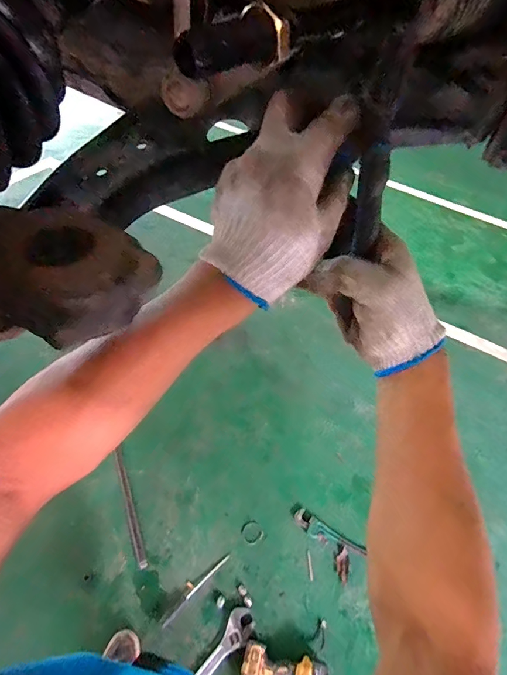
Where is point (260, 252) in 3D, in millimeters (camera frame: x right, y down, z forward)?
(5, -55, 259)

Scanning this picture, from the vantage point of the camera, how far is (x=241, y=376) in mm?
1942

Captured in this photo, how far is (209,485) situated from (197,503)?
85mm

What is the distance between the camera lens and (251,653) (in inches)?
45.44

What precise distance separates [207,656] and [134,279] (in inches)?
55.95

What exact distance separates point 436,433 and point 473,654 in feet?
0.454

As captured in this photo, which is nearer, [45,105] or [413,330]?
[45,105]

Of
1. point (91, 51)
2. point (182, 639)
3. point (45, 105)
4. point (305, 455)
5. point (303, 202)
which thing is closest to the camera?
point (45, 105)

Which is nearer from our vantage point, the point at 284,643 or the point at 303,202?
the point at 303,202

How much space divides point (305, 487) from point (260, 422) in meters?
0.345

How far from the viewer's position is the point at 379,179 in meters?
0.290

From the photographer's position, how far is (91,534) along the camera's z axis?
133.0 centimetres

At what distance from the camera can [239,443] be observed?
169.6cm

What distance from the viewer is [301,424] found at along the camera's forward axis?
5.874 feet

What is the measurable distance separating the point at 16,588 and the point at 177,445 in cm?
67.8

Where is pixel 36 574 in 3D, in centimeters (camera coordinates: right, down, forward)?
(-66.6, 72.7, 122.1)

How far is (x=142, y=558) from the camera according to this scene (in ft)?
4.349

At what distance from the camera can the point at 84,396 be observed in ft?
0.915

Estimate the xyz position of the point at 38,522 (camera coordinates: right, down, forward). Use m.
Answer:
(-0.697, 0.598, 1.288)

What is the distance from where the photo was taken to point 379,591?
0.304 m

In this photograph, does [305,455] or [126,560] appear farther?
[305,455]

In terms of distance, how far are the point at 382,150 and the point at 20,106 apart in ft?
0.735

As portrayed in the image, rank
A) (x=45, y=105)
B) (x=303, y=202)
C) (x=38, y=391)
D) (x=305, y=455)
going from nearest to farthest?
(x=45, y=105)
(x=303, y=202)
(x=38, y=391)
(x=305, y=455)
